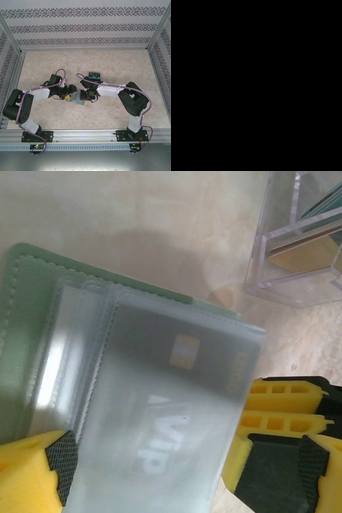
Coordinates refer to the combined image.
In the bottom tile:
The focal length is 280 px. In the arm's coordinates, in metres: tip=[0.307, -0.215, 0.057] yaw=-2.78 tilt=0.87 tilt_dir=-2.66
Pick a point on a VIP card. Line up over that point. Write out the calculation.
VIP card: pixel (170, 414)
Going straight down, the gripper lands at: (144, 420)
Offset right in the picture ~ 0.011 m
Offset up in the picture ~ -0.001 m
Picture right, in the arm's axes = (cos(yaw), sin(yaw)) = (cos(-2.78), sin(-2.78)) = (-0.935, -0.354)
Picture up, in the arm's axes = (-sin(yaw), cos(yaw)) = (0.354, -0.935)
Move = offset right * picture right + offset up * picture up = 0.011 * (-0.935, -0.354) + (-0.001) * (0.354, -0.935) = (-0.011, -0.003) m
Target = tip + move = (0.307, -0.215) + (-0.011, -0.003) = (0.296, -0.218) m
Distance to move = sqrt((-0.011)**2 + (-0.003)**2) = 0.011 m
Already lined up (within 0.02 m)? 0.011 < 0.02, so yes
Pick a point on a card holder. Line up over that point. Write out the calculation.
Card holder: pixel (23, 313)
Going straight down, the gripper lands at: (144, 420)
Offset right in the picture ~ -0.028 m
Offset up in the picture ~ 0.045 m
Picture right, in the arm's axes = (cos(yaw), sin(yaw)) = (cos(-2.78), sin(-2.78)) = (-0.935, -0.354)
Picture up, in the arm's axes = (-sin(yaw), cos(yaw)) = (0.354, -0.935)
Move = offset right * picture right + offset up * picture up = -0.028 * (-0.935, -0.354) + 0.045 * (0.354, -0.935) = (0.042, -0.032) m
Target = tip + move = (0.307, -0.215) + (0.042, -0.032) = (0.349, -0.247) m
Distance to move = sqrt(0.042**2 + (-0.032)**2) = 0.053 m
Already lined up (within 0.02 m)? 0.053 >= 0.02, so no
